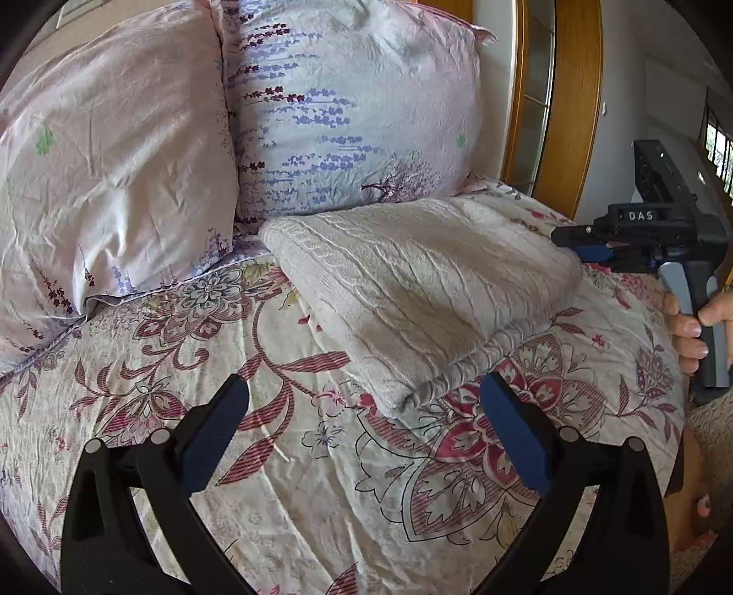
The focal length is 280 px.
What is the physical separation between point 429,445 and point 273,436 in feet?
0.304

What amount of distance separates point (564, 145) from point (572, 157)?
8.2cm

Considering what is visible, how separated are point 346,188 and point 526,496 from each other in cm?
35.5

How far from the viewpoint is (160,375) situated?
6.82 inches

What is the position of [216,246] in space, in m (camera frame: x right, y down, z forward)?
(-0.156, -0.055, 0.265)

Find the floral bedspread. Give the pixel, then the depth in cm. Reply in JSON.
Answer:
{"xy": [276, 457], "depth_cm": 13.5}

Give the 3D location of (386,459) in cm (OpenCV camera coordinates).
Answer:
(1.3, 9.1, 14.0)

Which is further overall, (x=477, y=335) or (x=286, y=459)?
(x=477, y=335)

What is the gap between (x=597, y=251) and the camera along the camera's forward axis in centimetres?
20.2

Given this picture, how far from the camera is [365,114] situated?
0.277 m

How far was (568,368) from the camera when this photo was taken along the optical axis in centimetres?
18.6

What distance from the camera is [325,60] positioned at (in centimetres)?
23.0

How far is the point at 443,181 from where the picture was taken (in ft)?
1.309

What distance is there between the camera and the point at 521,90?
1.716ft

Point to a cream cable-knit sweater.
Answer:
[425,283]

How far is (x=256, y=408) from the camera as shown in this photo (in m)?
0.162

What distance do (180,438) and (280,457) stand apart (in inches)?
3.42

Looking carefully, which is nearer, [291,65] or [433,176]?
[291,65]

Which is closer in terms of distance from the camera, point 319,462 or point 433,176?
point 319,462
